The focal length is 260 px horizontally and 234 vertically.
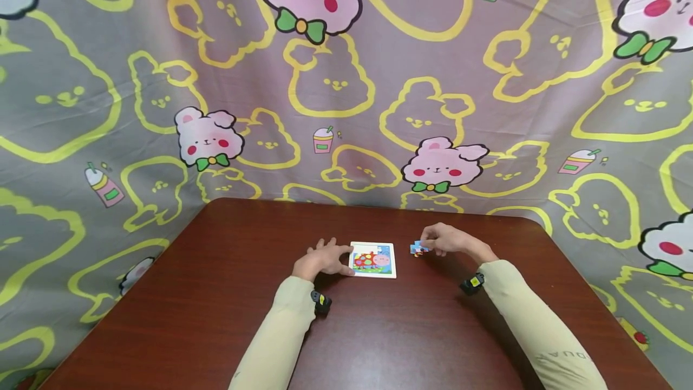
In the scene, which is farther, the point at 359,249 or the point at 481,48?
the point at 359,249

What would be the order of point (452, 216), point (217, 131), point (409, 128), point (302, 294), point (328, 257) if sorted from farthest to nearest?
1. point (452, 216)
2. point (217, 131)
3. point (409, 128)
4. point (328, 257)
5. point (302, 294)

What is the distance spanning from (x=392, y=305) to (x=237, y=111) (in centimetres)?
60.8

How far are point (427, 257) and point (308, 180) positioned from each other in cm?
40.2

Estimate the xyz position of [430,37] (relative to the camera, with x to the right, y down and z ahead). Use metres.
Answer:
(0.151, -0.317, 0.462)

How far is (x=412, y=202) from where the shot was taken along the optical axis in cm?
76.8

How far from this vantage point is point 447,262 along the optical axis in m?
0.609

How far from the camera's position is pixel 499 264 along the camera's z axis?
0.464 metres

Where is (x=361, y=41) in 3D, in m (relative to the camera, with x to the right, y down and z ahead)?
(0.028, -0.328, 0.491)

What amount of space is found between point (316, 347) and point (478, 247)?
0.365 m

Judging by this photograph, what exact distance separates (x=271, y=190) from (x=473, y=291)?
0.603 metres

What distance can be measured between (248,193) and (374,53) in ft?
1.853

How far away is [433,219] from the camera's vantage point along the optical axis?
77.0 cm

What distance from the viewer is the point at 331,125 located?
2.119 ft

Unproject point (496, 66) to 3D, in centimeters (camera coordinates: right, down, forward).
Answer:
(28.1, -26.7, 47.7)

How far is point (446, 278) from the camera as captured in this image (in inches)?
22.69

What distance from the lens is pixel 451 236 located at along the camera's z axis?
21.21 inches

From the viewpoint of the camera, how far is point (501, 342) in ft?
1.526

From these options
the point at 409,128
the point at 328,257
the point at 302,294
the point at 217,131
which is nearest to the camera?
the point at 302,294

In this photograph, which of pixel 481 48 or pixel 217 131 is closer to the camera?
pixel 481 48

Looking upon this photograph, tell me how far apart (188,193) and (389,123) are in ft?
1.840

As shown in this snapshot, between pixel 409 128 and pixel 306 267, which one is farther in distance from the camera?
pixel 409 128

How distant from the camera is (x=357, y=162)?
0.712 meters
